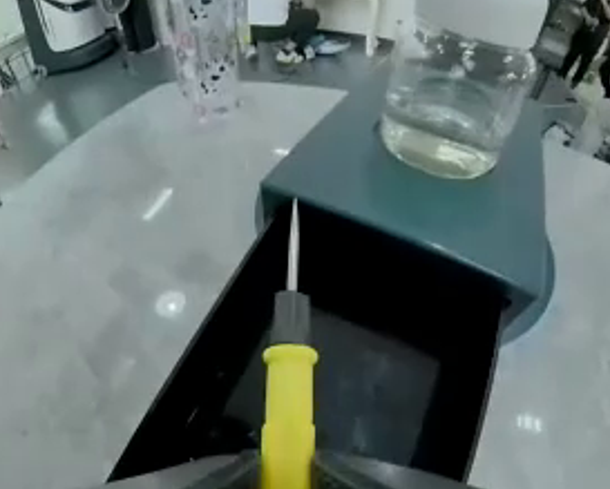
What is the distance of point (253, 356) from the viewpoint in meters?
0.212

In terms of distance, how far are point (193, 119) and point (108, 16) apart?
12.824 ft

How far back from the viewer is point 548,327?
0.791 ft

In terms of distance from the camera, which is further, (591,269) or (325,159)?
(591,269)

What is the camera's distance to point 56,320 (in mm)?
224

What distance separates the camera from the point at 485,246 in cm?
15.9

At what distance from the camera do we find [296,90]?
516mm

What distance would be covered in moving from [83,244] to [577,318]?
0.454 m

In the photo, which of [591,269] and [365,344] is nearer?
[365,344]

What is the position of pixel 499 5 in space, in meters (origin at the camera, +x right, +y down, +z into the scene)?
(0.085, -0.106, 0.123)

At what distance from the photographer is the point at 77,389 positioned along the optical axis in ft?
0.619

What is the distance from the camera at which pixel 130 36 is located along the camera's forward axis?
120.06 inches

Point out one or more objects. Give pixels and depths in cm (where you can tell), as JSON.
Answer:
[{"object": "clear glass jar", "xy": [459, 97]}, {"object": "box", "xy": [414, 217], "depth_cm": 17.0}]

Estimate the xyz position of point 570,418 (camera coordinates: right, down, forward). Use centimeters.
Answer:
(19.6, 12.0, 18.9)

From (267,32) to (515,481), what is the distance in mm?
3128

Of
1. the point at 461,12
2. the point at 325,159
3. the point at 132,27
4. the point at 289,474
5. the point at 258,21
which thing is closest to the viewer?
the point at 289,474

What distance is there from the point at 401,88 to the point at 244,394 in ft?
0.668

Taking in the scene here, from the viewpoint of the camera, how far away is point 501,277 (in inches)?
5.79
